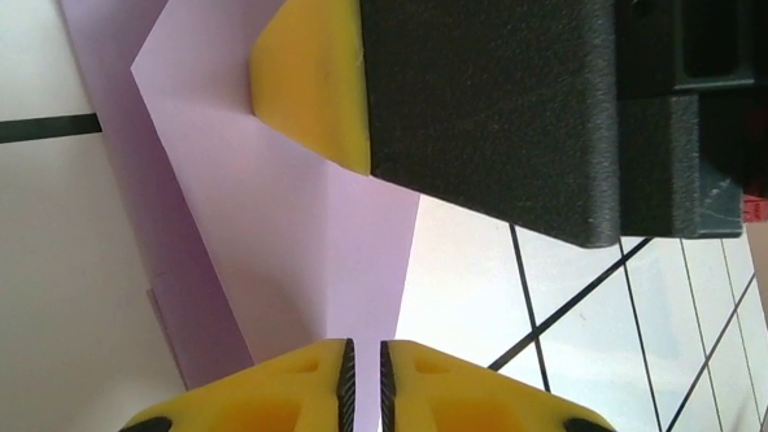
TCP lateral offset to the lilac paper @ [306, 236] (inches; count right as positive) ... -0.6
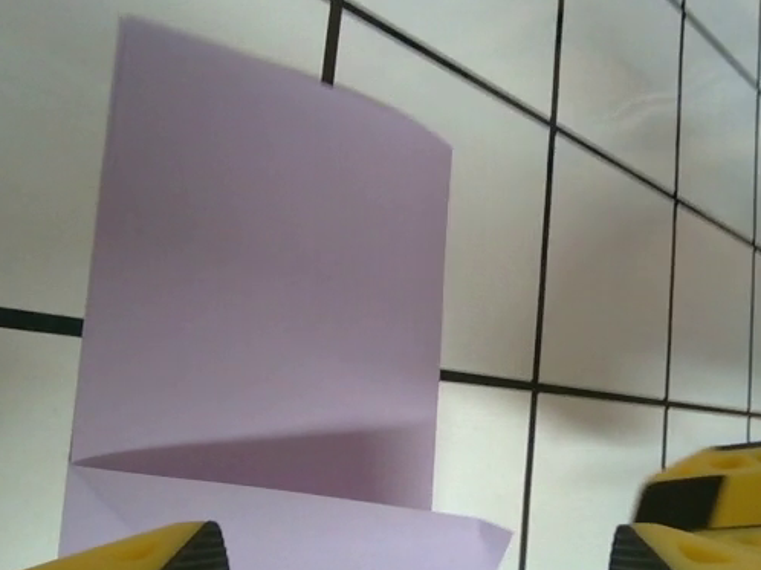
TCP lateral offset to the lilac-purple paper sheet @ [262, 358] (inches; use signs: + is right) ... -1.5
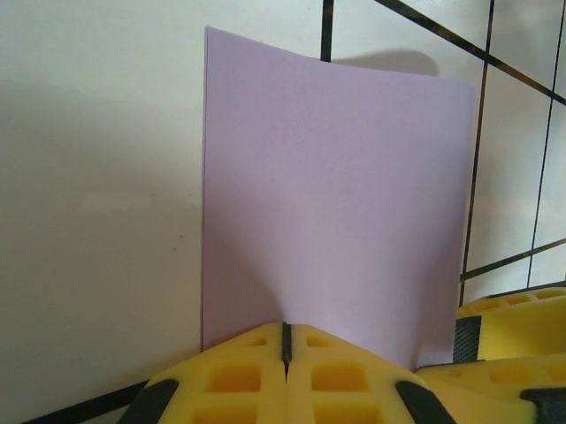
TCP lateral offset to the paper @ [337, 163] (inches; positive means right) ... +0.6
